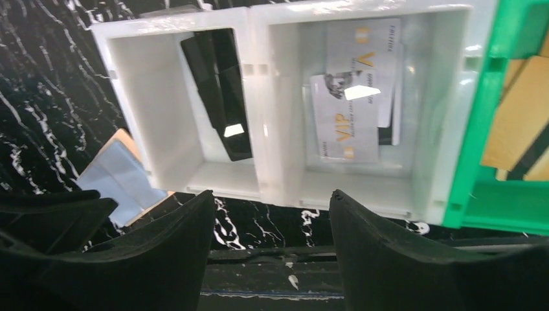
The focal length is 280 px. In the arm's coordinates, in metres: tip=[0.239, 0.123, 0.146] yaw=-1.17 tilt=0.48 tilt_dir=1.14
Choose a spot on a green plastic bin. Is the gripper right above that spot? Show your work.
Green plastic bin: pixel (481, 129)
Spot straight below the gripper: (318, 112)
Gap right in the picture ≈ 0.103 m
Gap up in the picture ≈ 0.029 m, after correcting for the viewing angle (in raw pixels, the point is below the landing spot)
Picture right, in the arm's axes = (cos(yaw), sin(yaw)) = (cos(-1.17), sin(-1.17)) = (0.390, -0.921)
Picture up, in the arm's axes = (-sin(yaw), cos(yaw)) = (0.921, 0.390)
Move = gap right · picture right + gap up · picture up = 0.103 · (0.390, -0.921) + 0.029 · (0.921, 0.390) = (0.067, -0.084) m
Goal = tip + move = (0.239, 0.123) + (0.067, -0.084) = (0.306, 0.039) m
Distance to move = √(0.067² + (-0.084)²) = 0.107 m
Lined up (within 0.02 m)? 0.107 ≥ 0.02, so no
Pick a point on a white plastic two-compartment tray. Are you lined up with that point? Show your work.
White plastic two-compartment tray: pixel (259, 97)
Spot straight below the gripper: (318, 112)
Gap right in the picture ≈ -0.027 m
Gap up in the picture ≈ 0.034 m
Picture right, in the arm's axes = (cos(yaw), sin(yaw)) = (cos(-1.17), sin(-1.17)) = (0.390, -0.921)
Picture up, in the arm's axes = (-sin(yaw), cos(yaw)) = (0.921, 0.390)
Move = gap right · picture right + gap up · picture up = -0.027 · (0.390, -0.921) + 0.034 · (0.921, 0.390) = (0.021, 0.038) m
Goal = tip + move = (0.239, 0.123) + (0.021, 0.038) = (0.260, 0.161) m
Distance to move = √(0.021² + 0.038²) = 0.043 m
Lined up (within 0.02 m)? 0.043 ≥ 0.02, so no
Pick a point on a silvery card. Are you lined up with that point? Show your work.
Silvery card: pixel (346, 126)
Spot straight below the gripper: (318, 112)
Gap right in the picture ≈ 0.026 m
Gap up in the picture ≈ -0.010 m
Picture right, in the arm's axes = (cos(yaw), sin(yaw)) = (cos(-1.17), sin(-1.17)) = (0.390, -0.921)
Picture up, in the arm's axes = (-sin(yaw), cos(yaw)) = (0.921, 0.390)
Move = gap right · picture right + gap up · picture up = 0.026 · (0.390, -0.921) + (-0.010) · (0.921, 0.390) = (0.001, -0.028) m
Goal = tip + move = (0.239, 0.123) + (0.001, -0.028) = (0.240, 0.095) m
Distance to move = √(0.001² + (-0.028)²) = 0.028 m
Lined up (within 0.02 m)? 0.028 ≥ 0.02, so no
